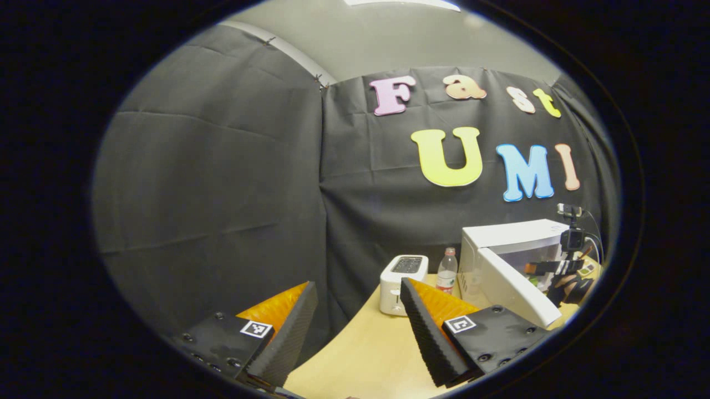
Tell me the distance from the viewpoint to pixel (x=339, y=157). Close to 94.2 cm.
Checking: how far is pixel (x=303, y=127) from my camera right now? I'd say 84.5 cm.
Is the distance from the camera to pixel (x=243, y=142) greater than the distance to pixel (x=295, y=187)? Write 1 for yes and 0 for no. 0
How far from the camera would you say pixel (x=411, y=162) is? Close to 80.5 cm.
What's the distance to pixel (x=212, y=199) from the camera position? About 42.9 cm.
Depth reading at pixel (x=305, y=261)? Its depth is about 76.4 cm.
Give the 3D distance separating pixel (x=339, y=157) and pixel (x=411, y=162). approx 38.8 cm
